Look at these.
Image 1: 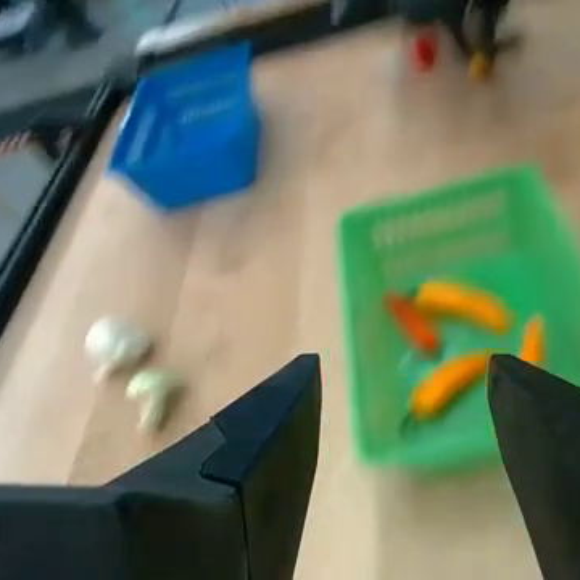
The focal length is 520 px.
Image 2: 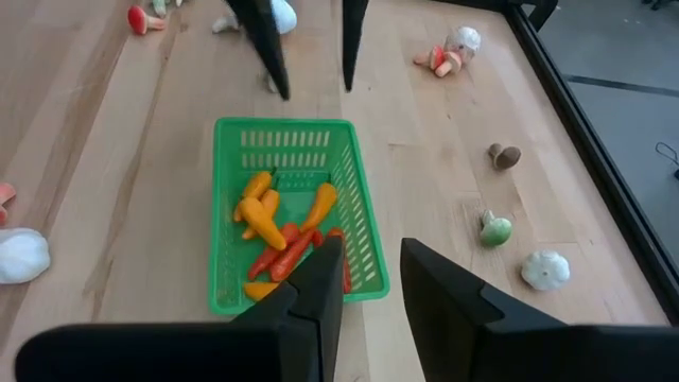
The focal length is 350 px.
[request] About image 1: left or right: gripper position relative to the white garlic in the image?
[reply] Right
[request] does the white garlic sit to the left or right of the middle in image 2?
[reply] Left
